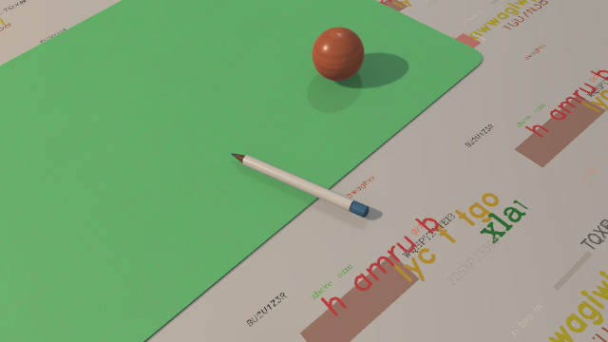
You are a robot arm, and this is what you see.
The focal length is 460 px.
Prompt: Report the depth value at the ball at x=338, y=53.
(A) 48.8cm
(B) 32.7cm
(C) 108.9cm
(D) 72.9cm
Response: B

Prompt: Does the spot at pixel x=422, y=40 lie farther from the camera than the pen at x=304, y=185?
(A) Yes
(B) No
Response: A

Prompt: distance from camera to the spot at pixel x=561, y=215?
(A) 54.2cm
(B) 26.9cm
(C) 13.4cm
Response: B

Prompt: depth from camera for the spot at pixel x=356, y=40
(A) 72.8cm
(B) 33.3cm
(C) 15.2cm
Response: B

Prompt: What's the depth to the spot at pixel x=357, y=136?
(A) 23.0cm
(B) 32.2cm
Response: B

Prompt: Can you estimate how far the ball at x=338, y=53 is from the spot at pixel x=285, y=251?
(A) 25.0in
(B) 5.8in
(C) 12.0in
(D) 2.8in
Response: B

